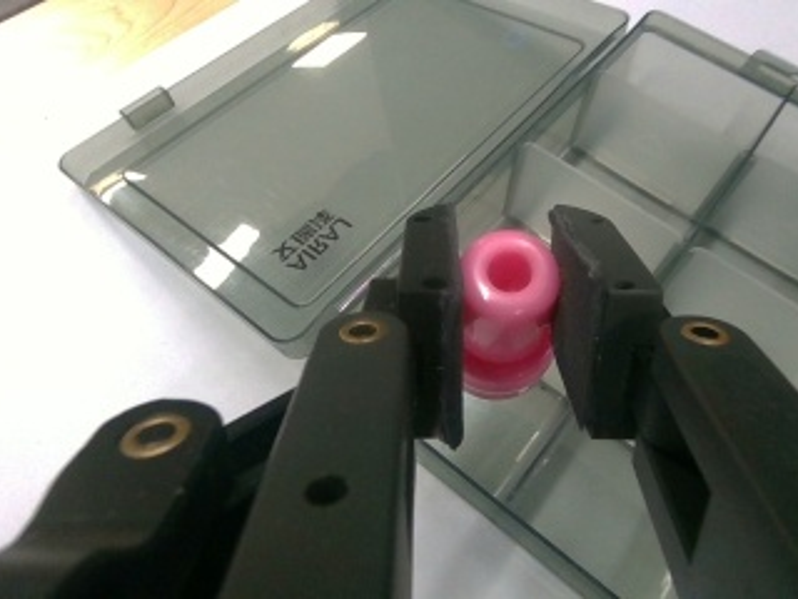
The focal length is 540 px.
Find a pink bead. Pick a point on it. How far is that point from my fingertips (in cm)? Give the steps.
Where the fingertips would meet: pixel (492, 276), depth ~ 10.8 cm
Pink bead: pixel (507, 310), depth ~ 10.3 cm
Forward = object depth - fingertip depth = 10.3 - 10.8 = -0.5 cm
Right of the fingertips ~ 0.3 cm
Down from the fingertips ~ 0.7 cm
Distance = sqrt(forward**2 + right**2 + down**2) = sqrt((-0.5)**2 + 0.3**2 + 0.7**2) = 0.9 cm
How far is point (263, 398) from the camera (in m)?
0.178
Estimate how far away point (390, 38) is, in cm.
26.4
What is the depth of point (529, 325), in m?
0.105
